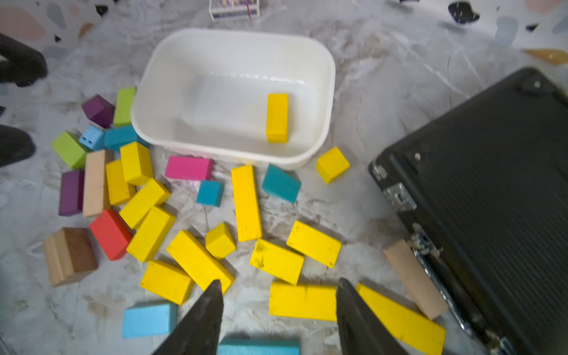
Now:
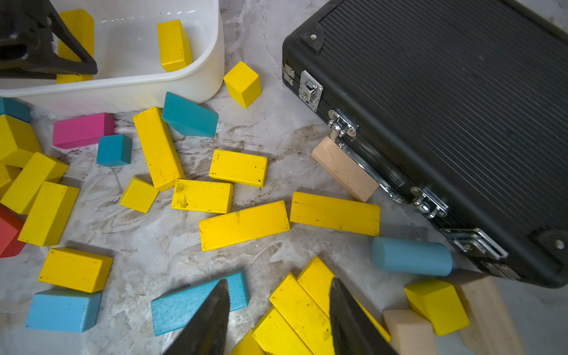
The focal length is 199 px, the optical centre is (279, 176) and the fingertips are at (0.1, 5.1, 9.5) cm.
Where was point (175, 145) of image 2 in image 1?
[259, 201]
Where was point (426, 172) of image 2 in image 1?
[508, 324]
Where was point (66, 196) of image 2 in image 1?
[167, 224]
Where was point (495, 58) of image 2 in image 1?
out of view
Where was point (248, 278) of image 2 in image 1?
[301, 351]
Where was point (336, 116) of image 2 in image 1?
[422, 232]
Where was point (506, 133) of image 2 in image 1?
out of view
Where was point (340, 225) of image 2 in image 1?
[402, 335]
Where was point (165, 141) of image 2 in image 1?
[255, 200]
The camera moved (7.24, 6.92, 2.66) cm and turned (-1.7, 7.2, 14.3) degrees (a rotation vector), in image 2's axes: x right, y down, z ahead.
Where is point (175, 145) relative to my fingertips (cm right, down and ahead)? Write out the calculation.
Same point in image 1: (259, 201)
Lens distortion: small
Without the rotation = (259, 201) rotated by (1.7, -7.2, -14.3) degrees = (240, 203)
Shift in x = 240 - 175 = 65 px
Pixels from centre = 240 - 279 = -39 px
Depth = (focal length * move right - pixels from centre * move ahead) / shift = (199 * 7.24 - (-39) * 2.66) / 65 = (1440.76 - (-103.74)) / 65 = 1544.5 / 65 = 23.8 cm
Right of the camera: about -12.5 cm
Down from the camera: about -3.5 cm
From the fingertips = (right, down, depth) - fingertips = (-12.5, -3.5, 23.8) - (0.1, 5.1, 9.5) = (-12.6, -8.6, 14.3) cm
Would closing now pinch that exact spot? no
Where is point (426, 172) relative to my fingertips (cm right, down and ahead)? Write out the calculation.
Same point in image 1: (508, 324)
Lens distortion: small, but non-square pixels can throw off triangulation
Depth by eye: about 16.8 cm
Right of the camera = (x - centre x) * depth / focal length = (426 - 279) * 16.8 / 199 = 12.4 cm
Down from the camera = (y - centre y) * depth / focal length = (172 - 176) * 16.8 / 199 = -0.3 cm
From the fingertips = (right, down, depth) - fingertips = (12.4, -0.3, 16.8) - (0.1, 5.1, 9.5) = (12.3, -5.4, 7.3) cm
Would closing now pinch that exact spot? no
